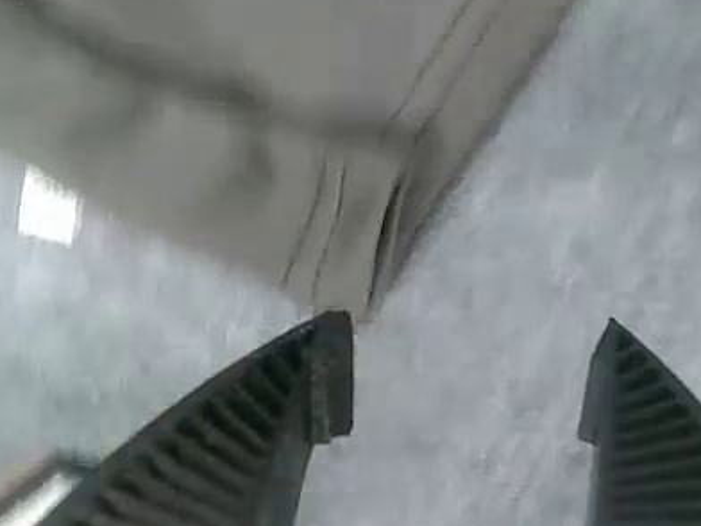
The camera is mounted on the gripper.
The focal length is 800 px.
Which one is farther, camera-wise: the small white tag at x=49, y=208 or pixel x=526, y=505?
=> pixel x=526, y=505
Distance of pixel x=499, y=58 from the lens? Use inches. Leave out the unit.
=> 7.1
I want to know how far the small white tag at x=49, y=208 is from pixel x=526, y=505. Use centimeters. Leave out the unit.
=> 15.2
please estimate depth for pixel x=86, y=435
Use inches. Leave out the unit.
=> 9.0
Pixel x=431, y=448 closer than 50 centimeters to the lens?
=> yes
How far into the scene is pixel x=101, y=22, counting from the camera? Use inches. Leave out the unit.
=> 7.1
